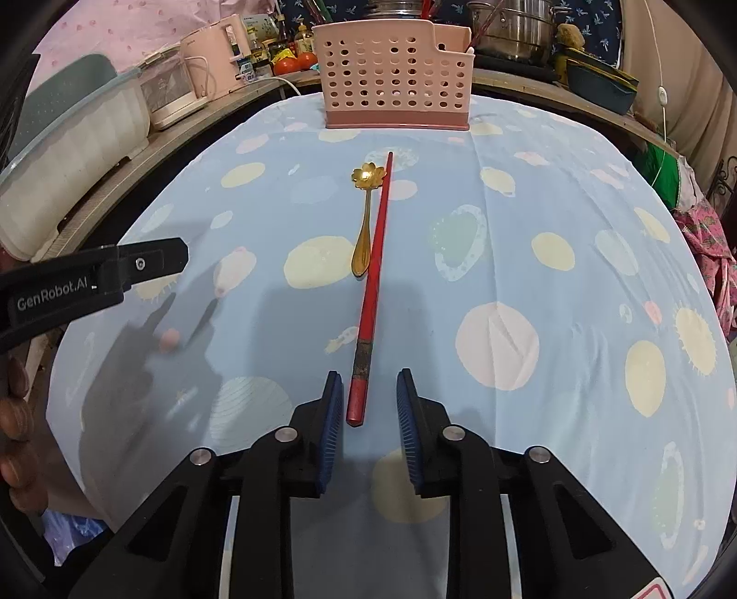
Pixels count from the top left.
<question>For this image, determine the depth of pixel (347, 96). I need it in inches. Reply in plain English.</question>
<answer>As far as I can tell, pixel (347, 96) is 10.9 in from the camera.</answer>
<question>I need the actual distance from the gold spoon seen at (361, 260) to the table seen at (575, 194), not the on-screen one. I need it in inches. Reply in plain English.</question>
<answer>As the crow flies, the gold spoon seen at (361, 260) to the table seen at (575, 194) is 8.5 in.</answer>
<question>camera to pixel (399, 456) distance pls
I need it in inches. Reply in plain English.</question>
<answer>Pixel (399, 456) sits 4.4 in from the camera.</answer>
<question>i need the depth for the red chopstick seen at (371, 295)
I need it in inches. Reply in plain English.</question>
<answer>The red chopstick seen at (371, 295) is at a depth of 6.1 in.</answer>
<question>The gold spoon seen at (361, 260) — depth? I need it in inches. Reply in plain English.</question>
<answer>The camera is separated from the gold spoon seen at (361, 260) by 6.8 in.</answer>
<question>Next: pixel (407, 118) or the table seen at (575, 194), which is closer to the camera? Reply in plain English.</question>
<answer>Looking at pixel (407, 118) and the table seen at (575, 194), the camera sits closer to the table seen at (575, 194).</answer>
